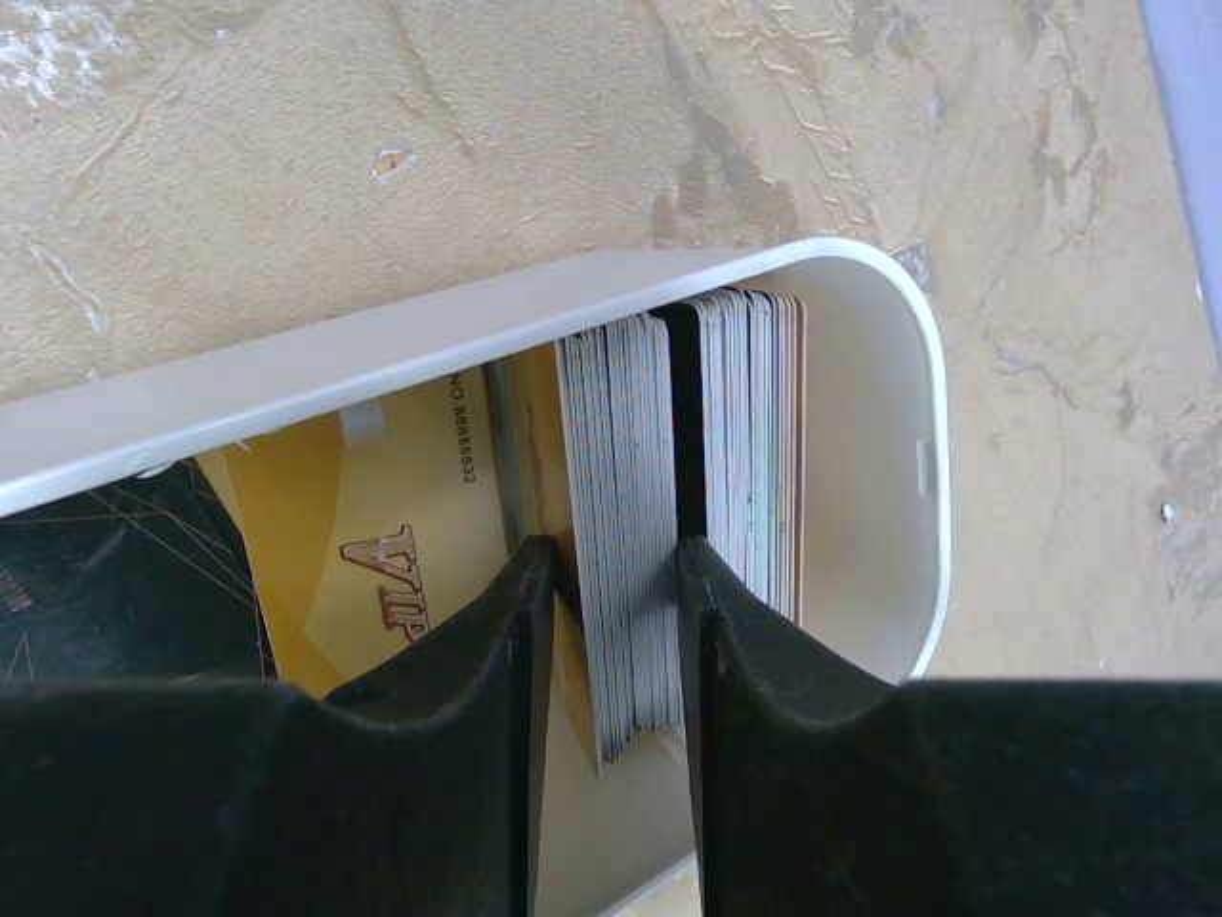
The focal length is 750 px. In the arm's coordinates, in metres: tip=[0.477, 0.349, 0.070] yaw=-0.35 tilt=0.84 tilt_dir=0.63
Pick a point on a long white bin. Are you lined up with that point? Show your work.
Long white bin: at (86, 438)
Spot straight below the gripper: (617, 548)
Offset right in the image ~ -0.082 m
Offset up in the image ~ 0.033 m
Image right, in the arm's axes = (cos(yaw), sin(yaw)) = (cos(-0.35), sin(-0.35)) = (0.939, -0.343)
Image up, in the arm's axes = (-sin(yaw), cos(yaw)) = (0.343, 0.939)
Move = offset right * image right + offset up * image up = -0.082 * (0.939, -0.343) + 0.033 * (0.343, 0.939) = (-0.066, 0.059) m
Goal = tip + move = (0.477, 0.349) + (-0.066, 0.059) = (0.411, 0.408) m
Length of the move = sqrt((-0.066)**2 + 0.059**2) = 0.089 m
Lined up (within 0.02 m)? 0.089 >= 0.02, so no
